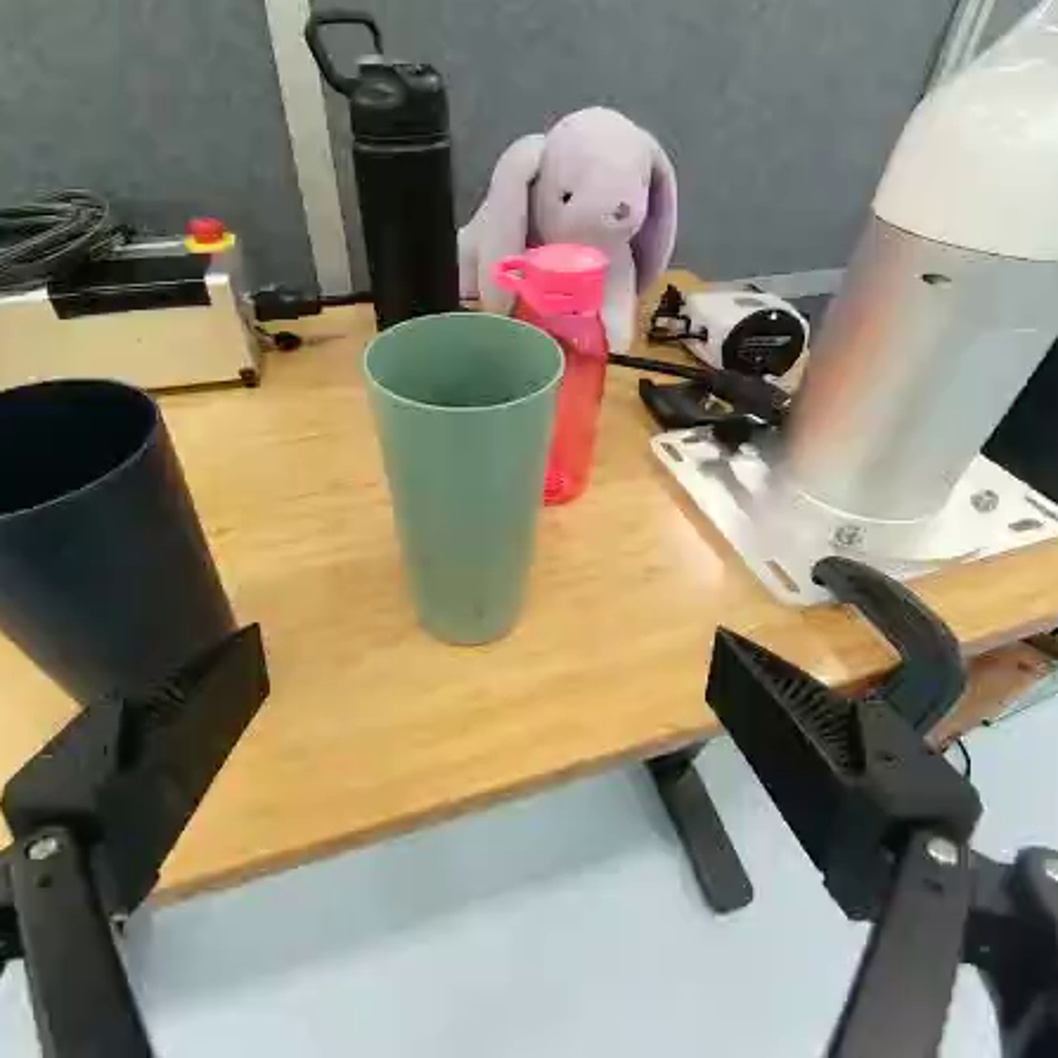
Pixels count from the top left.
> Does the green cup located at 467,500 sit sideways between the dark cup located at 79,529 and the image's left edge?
no
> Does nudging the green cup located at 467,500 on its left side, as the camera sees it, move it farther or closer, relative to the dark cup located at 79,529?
farther
